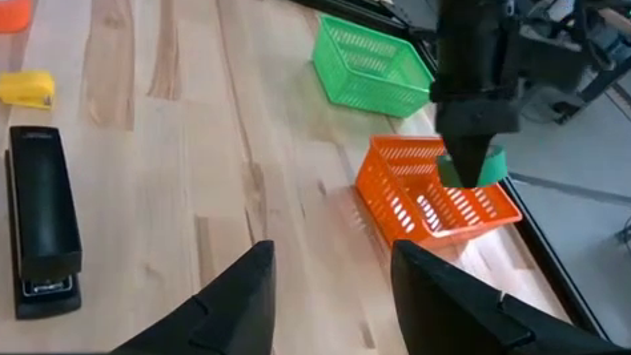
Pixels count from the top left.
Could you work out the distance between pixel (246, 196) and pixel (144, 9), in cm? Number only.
25.7
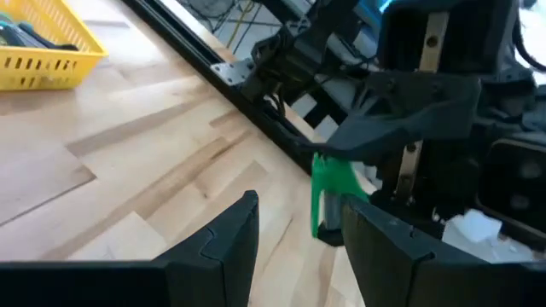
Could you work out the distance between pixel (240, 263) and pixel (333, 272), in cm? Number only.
33.7
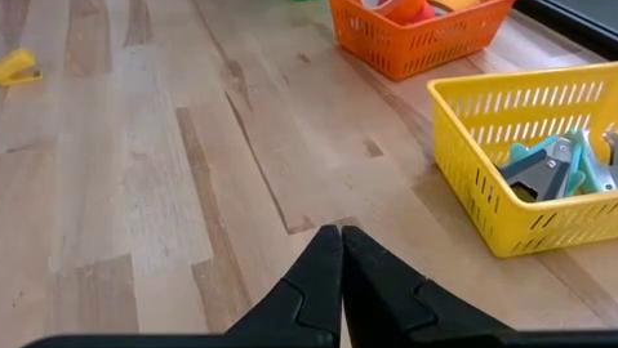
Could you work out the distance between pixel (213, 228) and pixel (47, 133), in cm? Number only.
16.9
